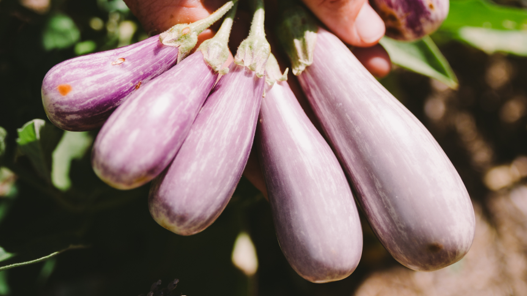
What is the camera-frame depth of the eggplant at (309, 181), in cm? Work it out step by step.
Edges: (285, 81), (329, 281)
Real size across the line of sight ≈ 10.2 cm
Size in the image = √((329 - 285)² + (281 - 81)²) = 205 px
Focal length ≈ 740 px
Depth = focal length × real size / size in the image = 740 × 10.2 / 205 = 36.8 cm
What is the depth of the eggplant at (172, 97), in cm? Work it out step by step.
Edges: (235, 10), (92, 168)
Real size across the line of sight ≈ 10.0 cm
Size in the image = √((235 - 92)² + (168 - 10)²) = 213 px
Depth = focal length × real size / size in the image = 740 × 10.0 / 213 = 34.7 cm
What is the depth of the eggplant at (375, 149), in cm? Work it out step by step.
Edges: (319, 27), (441, 268)
Real size across the line of sight ≈ 13.7 cm
Size in the image = √((441 - 319)² + (268 - 27)²) = 270 px
Depth = focal length × real size / size in the image = 740 × 13.7 / 270 = 37.5 cm
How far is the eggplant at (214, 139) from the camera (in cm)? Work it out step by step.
Edges: (264, 77), (167, 228)
Real size across the line of sight ≈ 8.7 cm
Size in the image = √((264 - 167)² + (228 - 77)²) = 179 px
Depth = focal length × real size / size in the image = 740 × 8.7 / 179 = 36.0 cm
